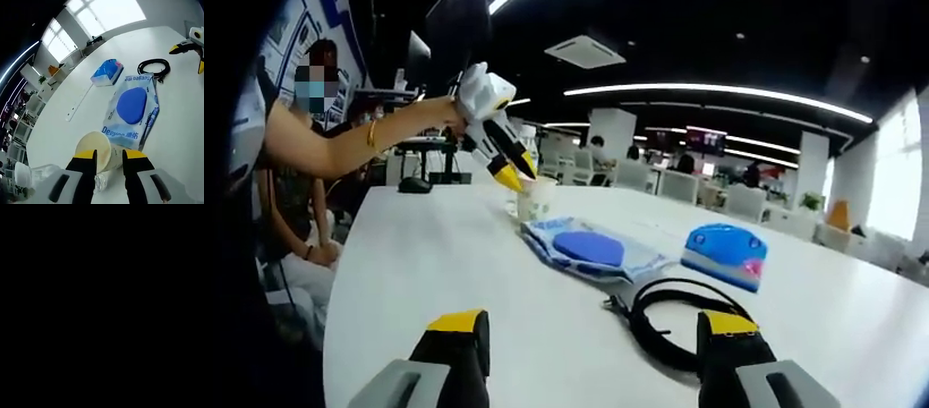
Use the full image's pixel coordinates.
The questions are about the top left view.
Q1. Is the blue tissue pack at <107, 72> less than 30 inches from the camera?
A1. Yes

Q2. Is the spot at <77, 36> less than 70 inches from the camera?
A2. No

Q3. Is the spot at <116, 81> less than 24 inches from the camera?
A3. Yes

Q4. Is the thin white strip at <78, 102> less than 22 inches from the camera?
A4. Yes

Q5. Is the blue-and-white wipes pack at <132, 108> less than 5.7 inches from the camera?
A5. No

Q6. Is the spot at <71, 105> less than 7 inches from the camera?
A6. No

